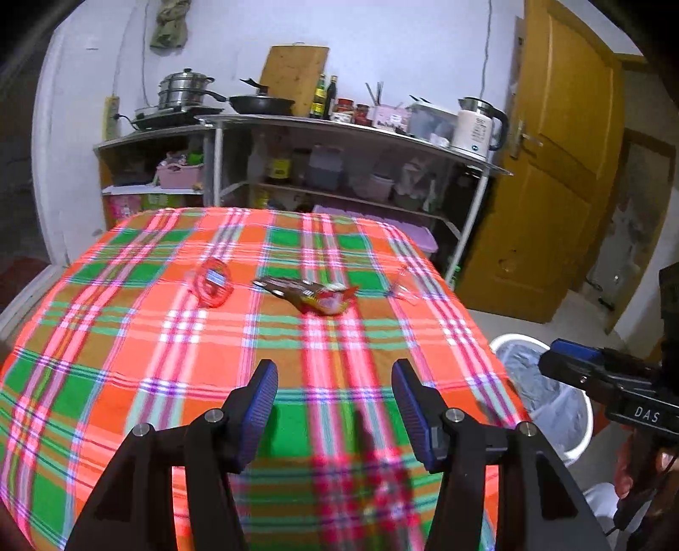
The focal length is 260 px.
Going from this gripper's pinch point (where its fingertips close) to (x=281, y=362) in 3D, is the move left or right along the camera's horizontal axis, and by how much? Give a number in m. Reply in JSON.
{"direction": "left", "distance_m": 0.047}

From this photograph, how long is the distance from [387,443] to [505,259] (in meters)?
1.23

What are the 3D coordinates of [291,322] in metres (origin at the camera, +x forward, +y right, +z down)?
(0.255, -0.045, 0.026)

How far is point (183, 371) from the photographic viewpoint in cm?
18.3

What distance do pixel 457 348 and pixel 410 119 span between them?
97.9 cm

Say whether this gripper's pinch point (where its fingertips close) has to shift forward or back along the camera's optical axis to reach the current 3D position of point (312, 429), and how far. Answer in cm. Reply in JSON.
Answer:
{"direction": "forward", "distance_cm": 3.9}

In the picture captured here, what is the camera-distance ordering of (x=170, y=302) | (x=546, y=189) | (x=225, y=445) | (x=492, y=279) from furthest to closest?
(x=492, y=279) → (x=546, y=189) → (x=170, y=302) → (x=225, y=445)

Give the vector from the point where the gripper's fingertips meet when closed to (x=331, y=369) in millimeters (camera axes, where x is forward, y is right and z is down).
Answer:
(87, -4, 28)

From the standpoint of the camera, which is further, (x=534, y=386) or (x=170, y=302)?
(x=534, y=386)

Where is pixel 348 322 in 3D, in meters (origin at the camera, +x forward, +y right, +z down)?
(0.269, 0.012, 0.027)

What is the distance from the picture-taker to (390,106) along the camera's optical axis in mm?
832

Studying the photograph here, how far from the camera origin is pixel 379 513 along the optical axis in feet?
0.40

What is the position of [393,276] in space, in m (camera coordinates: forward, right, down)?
(0.362, 0.080, -0.028)

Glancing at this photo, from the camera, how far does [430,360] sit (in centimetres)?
24.1

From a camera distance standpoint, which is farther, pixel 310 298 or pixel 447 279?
pixel 447 279

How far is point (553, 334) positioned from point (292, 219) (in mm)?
1678

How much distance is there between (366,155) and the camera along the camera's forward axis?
3.831ft

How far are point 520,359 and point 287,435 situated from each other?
43.7 cm

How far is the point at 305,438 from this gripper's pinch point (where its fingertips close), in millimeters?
76

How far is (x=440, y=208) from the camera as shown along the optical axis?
47.45 inches

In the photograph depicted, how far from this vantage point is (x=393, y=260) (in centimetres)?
40.3

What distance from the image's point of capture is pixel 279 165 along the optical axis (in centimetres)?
108.1

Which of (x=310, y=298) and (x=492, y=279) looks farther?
(x=492, y=279)

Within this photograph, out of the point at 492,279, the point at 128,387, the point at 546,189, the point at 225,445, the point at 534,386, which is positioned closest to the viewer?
the point at 225,445

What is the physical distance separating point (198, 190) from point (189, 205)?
0.490 ft

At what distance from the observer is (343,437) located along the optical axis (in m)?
0.17

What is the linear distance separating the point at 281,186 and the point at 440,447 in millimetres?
1235
